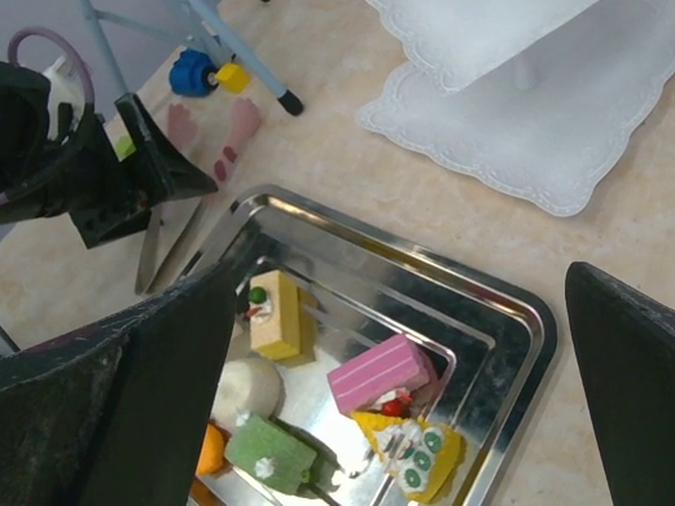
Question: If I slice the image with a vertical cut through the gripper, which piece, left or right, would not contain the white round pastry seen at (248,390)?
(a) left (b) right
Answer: (b) right

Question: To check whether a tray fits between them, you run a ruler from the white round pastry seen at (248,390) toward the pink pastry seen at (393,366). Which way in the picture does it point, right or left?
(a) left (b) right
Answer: (b) right

